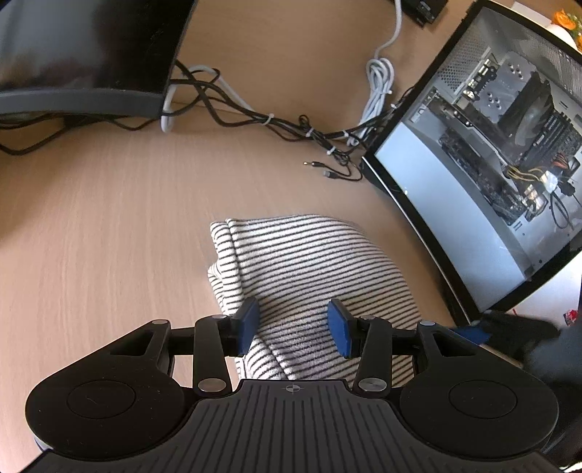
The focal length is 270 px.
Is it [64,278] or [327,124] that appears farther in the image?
[327,124]

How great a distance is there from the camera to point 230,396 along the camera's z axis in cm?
5.6

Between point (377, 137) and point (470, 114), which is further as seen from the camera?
point (377, 137)

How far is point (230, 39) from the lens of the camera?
28.2cm

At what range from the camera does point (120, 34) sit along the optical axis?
0.104 meters

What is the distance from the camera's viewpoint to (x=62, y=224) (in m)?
0.160

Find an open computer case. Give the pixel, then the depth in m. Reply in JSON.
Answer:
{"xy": [491, 153], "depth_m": 0.287}

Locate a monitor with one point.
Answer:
(84, 55)

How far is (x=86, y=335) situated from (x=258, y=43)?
1.242 feet

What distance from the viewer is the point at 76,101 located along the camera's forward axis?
0.120 metres

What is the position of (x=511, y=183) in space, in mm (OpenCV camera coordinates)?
(285, -71, 265)

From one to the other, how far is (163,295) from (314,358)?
0.113m

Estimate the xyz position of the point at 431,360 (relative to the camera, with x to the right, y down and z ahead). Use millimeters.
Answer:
(41, 36, 67)

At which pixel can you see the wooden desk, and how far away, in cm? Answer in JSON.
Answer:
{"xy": [91, 226], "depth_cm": 17.5}

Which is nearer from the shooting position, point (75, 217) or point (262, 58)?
point (75, 217)

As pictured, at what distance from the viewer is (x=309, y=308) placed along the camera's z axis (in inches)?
5.65

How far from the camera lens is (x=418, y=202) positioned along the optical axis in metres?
0.390

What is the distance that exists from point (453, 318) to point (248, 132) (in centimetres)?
39.6

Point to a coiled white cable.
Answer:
[378, 84]

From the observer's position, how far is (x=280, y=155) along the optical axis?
0.369 meters

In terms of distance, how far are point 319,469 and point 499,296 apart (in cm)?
35.4
